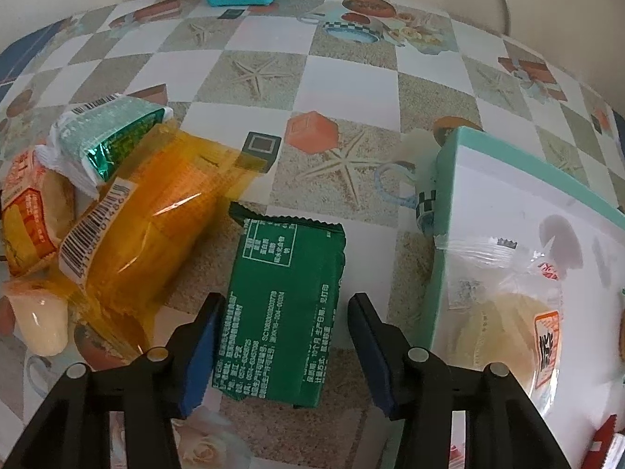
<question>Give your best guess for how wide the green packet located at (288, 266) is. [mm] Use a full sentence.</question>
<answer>The width across the green packet located at (288, 266) works out to 40mm.</answer>
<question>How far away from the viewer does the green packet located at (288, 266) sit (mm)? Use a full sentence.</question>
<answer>Along the camera's viewing axis, the green packet located at (288, 266) is 107mm out.</answer>
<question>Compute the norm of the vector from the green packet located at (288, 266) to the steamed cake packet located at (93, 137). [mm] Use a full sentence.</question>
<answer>Between the green packet located at (288, 266) and the steamed cake packet located at (93, 137), the distance is 112mm.</answer>
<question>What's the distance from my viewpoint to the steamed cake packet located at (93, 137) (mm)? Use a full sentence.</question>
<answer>Seen from the camera, the steamed cake packet located at (93, 137) lies at a depth of 114mm.</answer>
